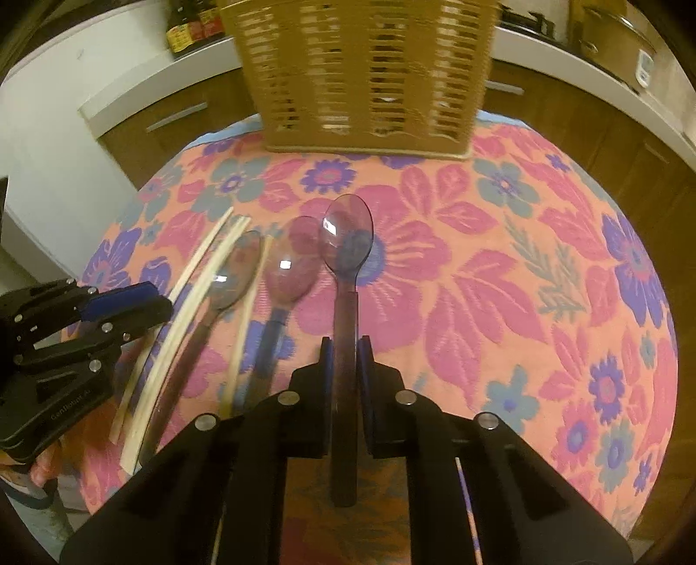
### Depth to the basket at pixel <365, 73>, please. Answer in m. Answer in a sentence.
The basket at pixel <365, 73> appears at a camera distance of 0.140 m.

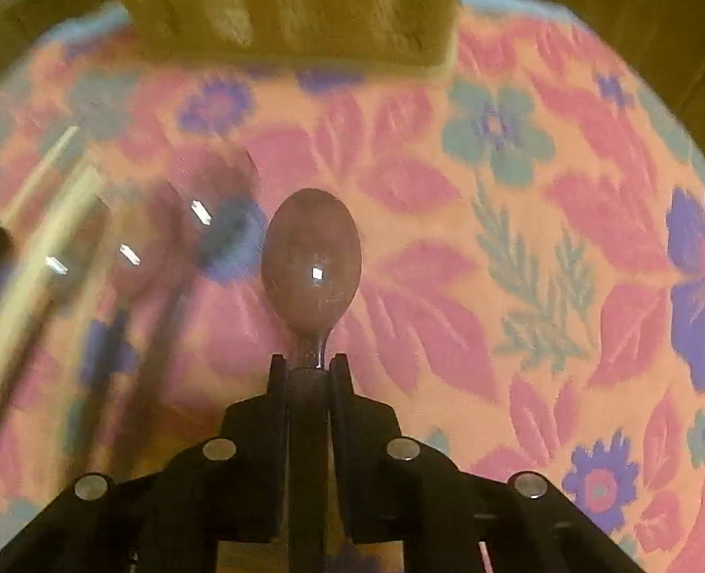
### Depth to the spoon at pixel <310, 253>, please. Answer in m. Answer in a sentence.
The spoon at pixel <310, 253> appears at a camera distance of 0.135 m.

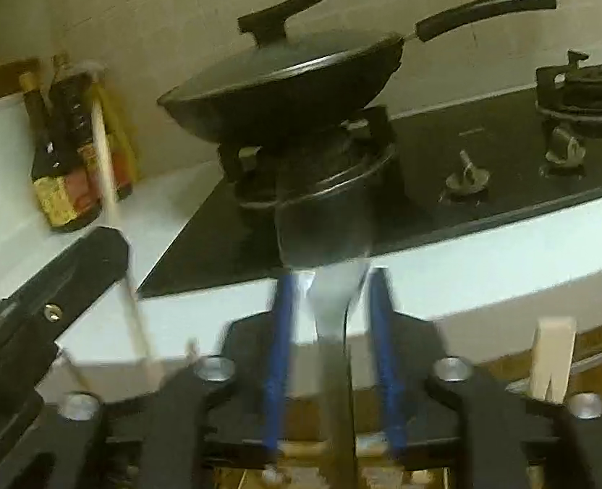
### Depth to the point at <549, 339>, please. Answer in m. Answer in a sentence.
The point at <549, 339> appears at a camera distance of 0.120 m.

